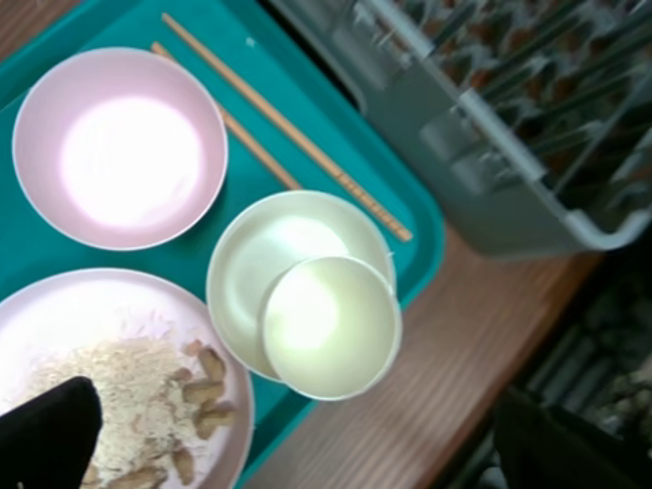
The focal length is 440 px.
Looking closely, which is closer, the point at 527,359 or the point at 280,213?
the point at 280,213

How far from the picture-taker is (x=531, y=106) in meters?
0.353

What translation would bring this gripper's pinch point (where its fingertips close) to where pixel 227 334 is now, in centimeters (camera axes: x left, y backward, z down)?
(5.4, -17.2, 2.1)

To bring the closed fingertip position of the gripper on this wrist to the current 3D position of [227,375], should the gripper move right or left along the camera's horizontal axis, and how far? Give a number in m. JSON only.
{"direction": "left", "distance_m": 0.060}

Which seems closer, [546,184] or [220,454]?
[220,454]

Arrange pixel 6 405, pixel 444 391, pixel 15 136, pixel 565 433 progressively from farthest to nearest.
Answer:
pixel 444 391, pixel 6 405, pixel 15 136, pixel 565 433

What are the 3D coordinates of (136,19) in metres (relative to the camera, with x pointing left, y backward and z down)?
(0.134, -0.301, -0.158)

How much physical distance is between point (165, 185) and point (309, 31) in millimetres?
142

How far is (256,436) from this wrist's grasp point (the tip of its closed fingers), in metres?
0.230

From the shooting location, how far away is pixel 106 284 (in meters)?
0.272

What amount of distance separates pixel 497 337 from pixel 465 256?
0.232 ft

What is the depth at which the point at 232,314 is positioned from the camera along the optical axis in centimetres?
27.5

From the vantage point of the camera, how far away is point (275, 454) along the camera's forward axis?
31.0cm

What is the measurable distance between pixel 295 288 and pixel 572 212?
0.176 meters

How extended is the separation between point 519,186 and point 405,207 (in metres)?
0.092

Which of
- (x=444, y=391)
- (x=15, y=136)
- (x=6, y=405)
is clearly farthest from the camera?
(x=444, y=391)

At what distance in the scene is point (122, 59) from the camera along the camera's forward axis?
253 millimetres

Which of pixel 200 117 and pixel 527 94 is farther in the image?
pixel 527 94

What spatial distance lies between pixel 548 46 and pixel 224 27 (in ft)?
0.849

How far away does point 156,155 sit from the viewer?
293 millimetres

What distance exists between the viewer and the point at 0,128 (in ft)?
0.902

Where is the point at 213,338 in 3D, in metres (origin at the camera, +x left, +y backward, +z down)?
(0.076, -0.295, 0.064)

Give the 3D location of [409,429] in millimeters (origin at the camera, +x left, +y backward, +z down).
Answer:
(-63, -337, 140)

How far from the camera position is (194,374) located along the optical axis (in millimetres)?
293

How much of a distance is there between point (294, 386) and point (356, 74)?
0.205m

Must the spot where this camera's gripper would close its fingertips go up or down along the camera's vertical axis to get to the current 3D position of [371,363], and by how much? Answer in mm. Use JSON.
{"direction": "down", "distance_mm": 42}

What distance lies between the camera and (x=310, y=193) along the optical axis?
271 millimetres
